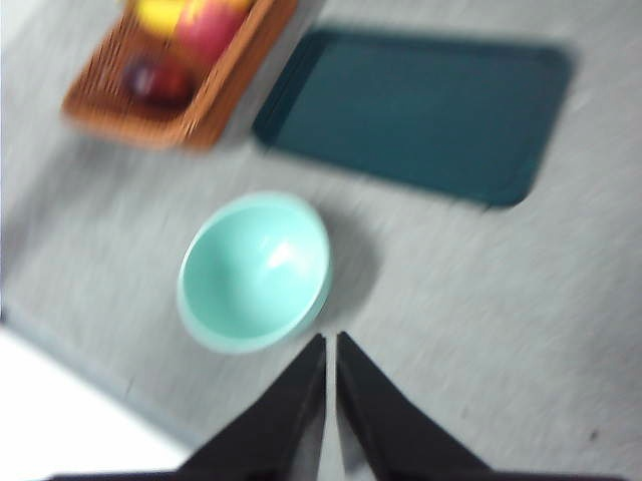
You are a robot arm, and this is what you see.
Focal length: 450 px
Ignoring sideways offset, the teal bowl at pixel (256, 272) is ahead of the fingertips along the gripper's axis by 0.25 m.
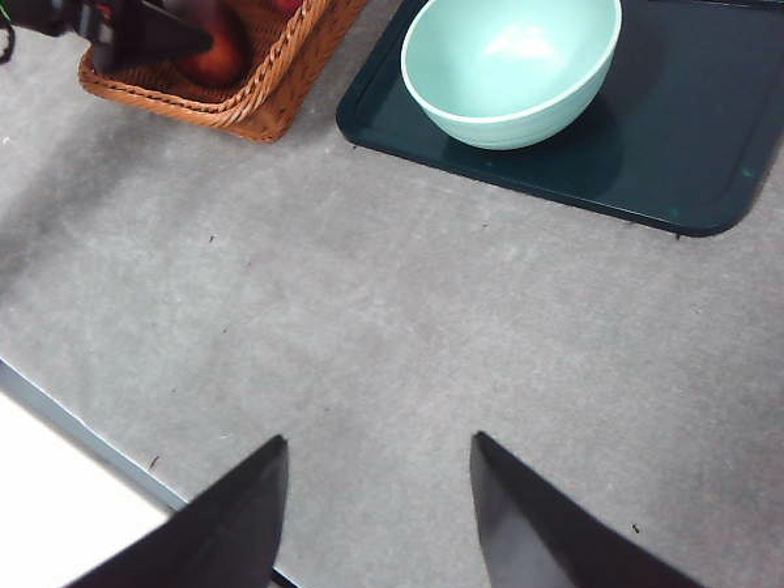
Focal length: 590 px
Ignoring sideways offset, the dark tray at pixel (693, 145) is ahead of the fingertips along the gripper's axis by 0.23 m.
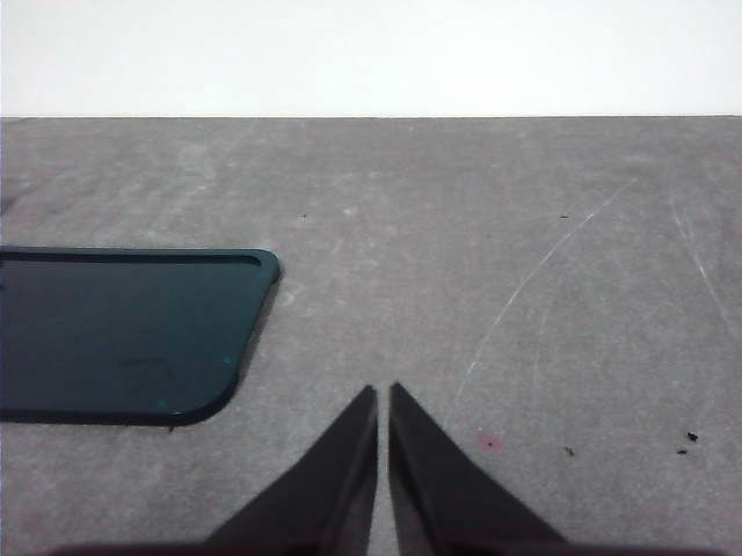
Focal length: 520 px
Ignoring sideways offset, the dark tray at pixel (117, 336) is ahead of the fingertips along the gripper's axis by 0.18 m.
